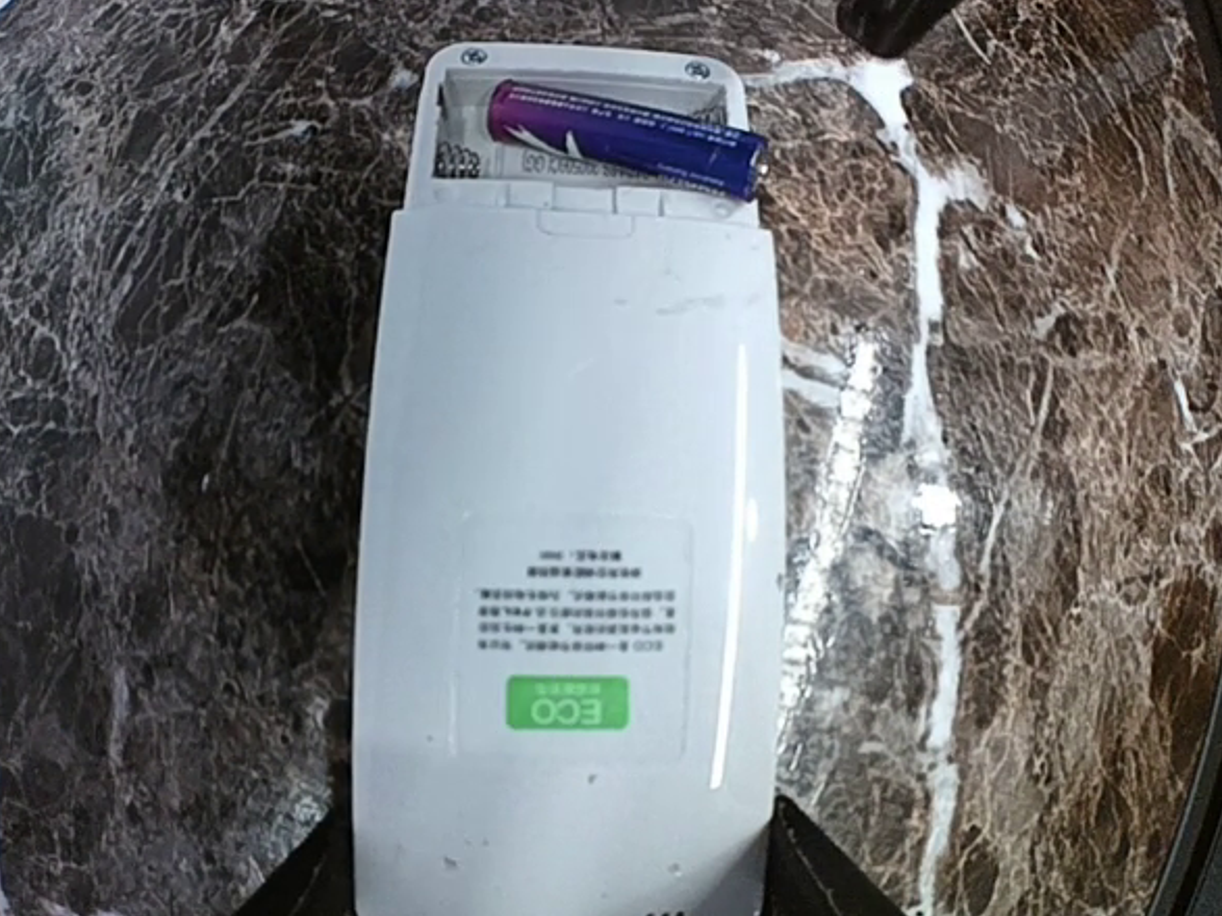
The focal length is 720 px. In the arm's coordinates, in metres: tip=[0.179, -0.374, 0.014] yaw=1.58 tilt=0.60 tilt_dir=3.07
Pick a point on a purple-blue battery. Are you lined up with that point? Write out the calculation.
Purple-blue battery: pixel (644, 140)
Where the gripper would land if it went straight down: (563, 839)
Gap right in the picture ≈ 0.012 m
Gap up in the picture ≈ 0.099 m
Picture right, in the arm's axes = (cos(yaw), sin(yaw)) = (cos(1.58), sin(1.58)) = (-0.009, 1.000)
Picture up, in the arm's axes = (-sin(yaw), cos(yaw)) = (-1.000, -0.009)
Move = gap right × picture right + gap up × picture up = 0.012 × (-0.009, 1.000) + 0.099 × (-1.000, -0.009) = (-0.099, 0.011) m
New position = tip + move = (0.179, -0.374) + (-0.099, 0.011) = (0.080, -0.363) m
Length of the move = √((-0.099)² + 0.011²) = 0.100 m
Lined up (within 0.02 m)? 0.100 ≥ 0.02, so no
